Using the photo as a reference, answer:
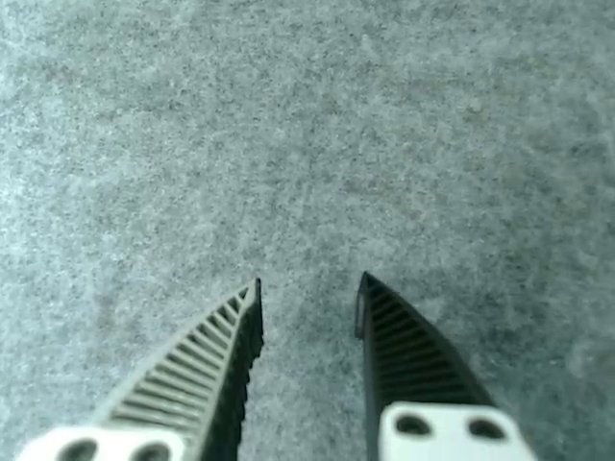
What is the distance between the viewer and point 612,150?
132 millimetres

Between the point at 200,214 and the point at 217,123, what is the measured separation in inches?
1.25

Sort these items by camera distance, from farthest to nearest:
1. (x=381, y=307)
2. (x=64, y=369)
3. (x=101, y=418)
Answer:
(x=64, y=369)
(x=381, y=307)
(x=101, y=418)

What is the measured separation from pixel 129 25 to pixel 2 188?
0.072 meters

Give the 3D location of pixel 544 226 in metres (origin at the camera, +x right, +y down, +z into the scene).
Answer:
(0.071, -0.002, 0.130)

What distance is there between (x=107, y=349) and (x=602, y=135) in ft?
0.544

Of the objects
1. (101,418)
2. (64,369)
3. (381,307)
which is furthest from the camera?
(64,369)

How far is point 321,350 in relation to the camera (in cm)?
12.8

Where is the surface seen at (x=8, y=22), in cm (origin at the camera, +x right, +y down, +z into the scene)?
(-11.1, -7.9, 16.0)

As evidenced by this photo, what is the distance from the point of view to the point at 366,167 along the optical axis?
0.455ft

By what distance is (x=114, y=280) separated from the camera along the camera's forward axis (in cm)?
13.9

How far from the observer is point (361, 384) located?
12.5cm

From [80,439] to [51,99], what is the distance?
0.419 feet

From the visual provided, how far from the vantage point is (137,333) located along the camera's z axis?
0.134 metres

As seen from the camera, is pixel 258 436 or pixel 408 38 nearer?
pixel 258 436

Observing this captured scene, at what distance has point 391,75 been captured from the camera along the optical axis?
0.144 meters

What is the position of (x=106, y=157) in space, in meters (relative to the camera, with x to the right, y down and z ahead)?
(-0.068, -0.026, 0.148)

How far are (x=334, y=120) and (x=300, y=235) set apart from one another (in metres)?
0.040

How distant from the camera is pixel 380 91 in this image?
14.3 cm

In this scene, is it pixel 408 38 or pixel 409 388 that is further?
pixel 408 38

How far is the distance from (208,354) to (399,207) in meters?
0.073

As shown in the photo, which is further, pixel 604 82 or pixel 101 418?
pixel 604 82

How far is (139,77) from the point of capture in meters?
0.152
